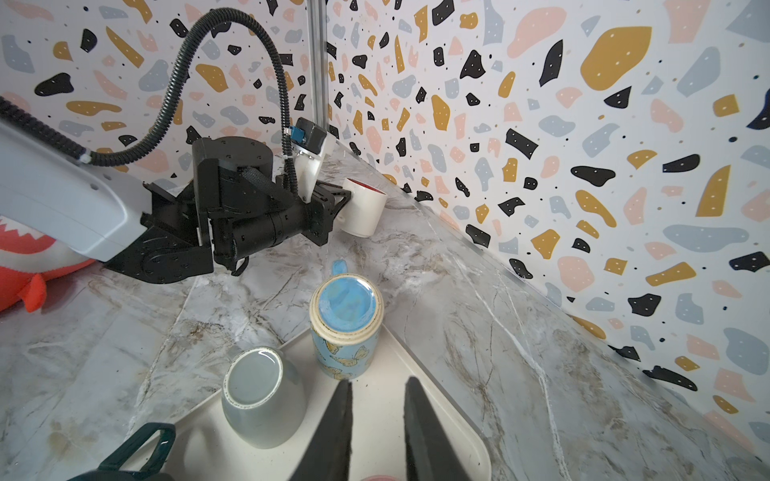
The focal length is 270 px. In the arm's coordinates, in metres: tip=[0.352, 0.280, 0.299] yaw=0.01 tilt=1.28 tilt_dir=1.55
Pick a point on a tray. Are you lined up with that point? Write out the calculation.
Tray: pixel (209, 453)
Spot straight below the gripper: below the picture
Offset right in the picture ≈ -0.155 m
Offset up in the picture ≈ 0.029 m
Picture right, in the arm's axes = (cos(yaw), sin(yaw)) = (cos(0.01), sin(0.01)) = (1.000, 0.010)
Picture up, in the arm's axes = (-sin(yaw), cos(yaw)) = (-0.010, 1.000)
Move = offset right × picture right + offset up × picture up = -0.155 × (1.000, 0.010) + 0.029 × (-0.010, 1.000) = (-0.155, 0.027) m
Target = tip + move = (0.352, 0.280) + (-0.155, 0.027) = (0.197, 0.307) m
Distance to move = √((-0.155)² + 0.027²) = 0.157 m
Lined up (within 0.02 m)? 0.157 ≥ 0.02, so no
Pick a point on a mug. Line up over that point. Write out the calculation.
Mug: pixel (263, 391)
Spot straight below the gripper: below the picture
Offset right in the picture ≈ -0.088 m
Offset up in the picture ≈ 0.055 m
Picture right, in the arm's axes = (cos(yaw), sin(yaw)) = (cos(0.01), sin(0.01)) = (1.000, 0.010)
Picture up, in the arm's axes = (-sin(yaw), cos(yaw)) = (-0.010, 1.000)
Move = offset right × picture right + offset up × picture up = -0.088 × (1.000, 0.010) + 0.055 × (-0.010, 1.000) = (-0.089, 0.054) m
Target = tip + move = (0.352, 0.280) + (-0.089, 0.054) = (0.263, 0.334) m
Distance to move = √((-0.089)² + 0.054²) = 0.104 m
Lined up before moving (within 0.02 m)? 0.104 ≥ 0.02, so no
